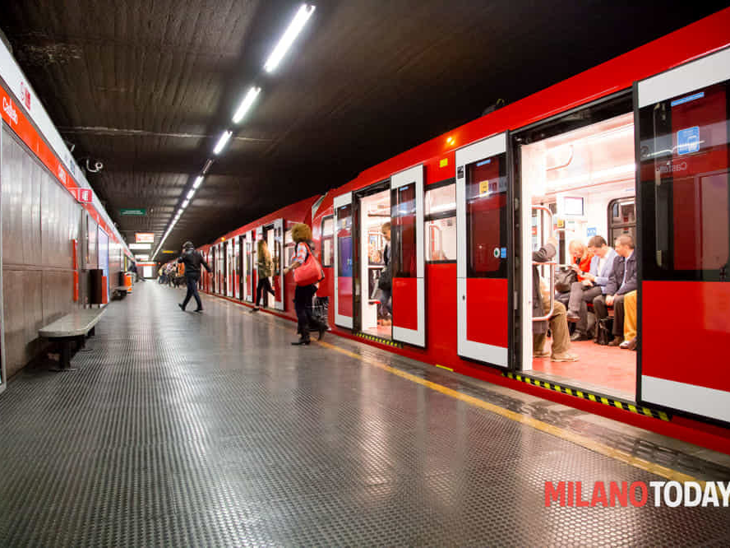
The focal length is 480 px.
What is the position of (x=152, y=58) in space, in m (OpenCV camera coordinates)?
(-2.92, -2.96, 6.57)

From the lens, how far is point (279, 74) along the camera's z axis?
7.33 metres

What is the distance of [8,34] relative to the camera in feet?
19.0

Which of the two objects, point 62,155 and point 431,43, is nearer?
point 431,43

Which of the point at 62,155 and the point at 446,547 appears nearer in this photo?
the point at 446,547

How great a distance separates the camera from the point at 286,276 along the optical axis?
38.0 feet

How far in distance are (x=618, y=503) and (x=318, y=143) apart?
34.6ft

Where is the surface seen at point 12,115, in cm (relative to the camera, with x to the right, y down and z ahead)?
(-352, -158, 479)

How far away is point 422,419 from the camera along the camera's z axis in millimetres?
3508

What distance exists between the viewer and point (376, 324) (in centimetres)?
813

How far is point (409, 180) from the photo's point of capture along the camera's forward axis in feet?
19.3

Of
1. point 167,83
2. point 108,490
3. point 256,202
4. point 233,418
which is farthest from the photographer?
point 256,202

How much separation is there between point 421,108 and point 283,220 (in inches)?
171

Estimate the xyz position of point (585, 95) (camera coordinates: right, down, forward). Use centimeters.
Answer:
(166, -134, 358)

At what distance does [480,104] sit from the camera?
29.2 feet

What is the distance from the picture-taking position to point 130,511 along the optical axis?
213cm

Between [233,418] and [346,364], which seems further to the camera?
[346,364]

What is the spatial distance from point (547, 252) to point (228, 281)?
17.3 meters

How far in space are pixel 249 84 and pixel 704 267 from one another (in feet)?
22.6

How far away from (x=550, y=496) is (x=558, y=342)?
3.16m

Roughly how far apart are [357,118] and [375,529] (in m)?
8.73

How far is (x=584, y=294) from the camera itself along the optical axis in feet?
22.2

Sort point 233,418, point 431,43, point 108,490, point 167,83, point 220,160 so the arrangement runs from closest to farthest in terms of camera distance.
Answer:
1. point 108,490
2. point 233,418
3. point 431,43
4. point 167,83
5. point 220,160
